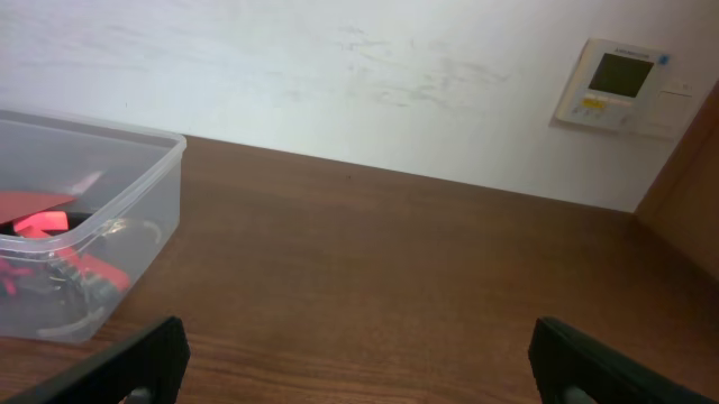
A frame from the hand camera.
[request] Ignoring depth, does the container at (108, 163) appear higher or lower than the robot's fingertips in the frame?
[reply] Higher.
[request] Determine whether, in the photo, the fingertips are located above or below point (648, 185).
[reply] Below.
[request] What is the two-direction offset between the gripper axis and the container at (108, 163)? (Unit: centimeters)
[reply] 25.1 cm to the left / 4.5 cm down.
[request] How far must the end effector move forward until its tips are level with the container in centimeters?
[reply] 27.2 cm.
